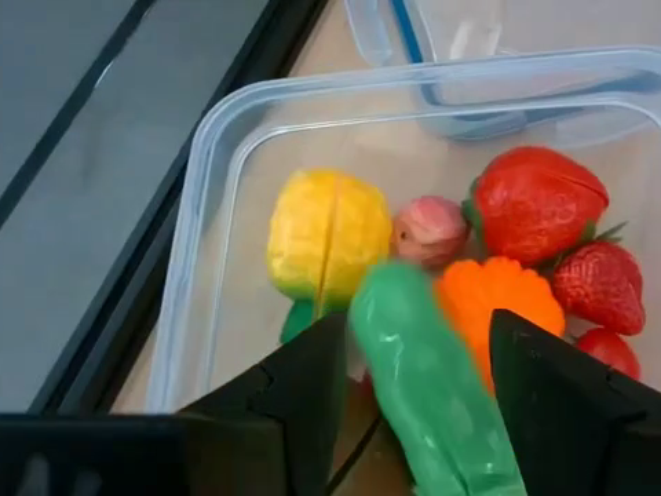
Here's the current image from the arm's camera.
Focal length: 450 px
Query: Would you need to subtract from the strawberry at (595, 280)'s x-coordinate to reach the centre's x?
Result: Yes
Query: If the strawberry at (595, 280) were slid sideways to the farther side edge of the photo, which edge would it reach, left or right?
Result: Left
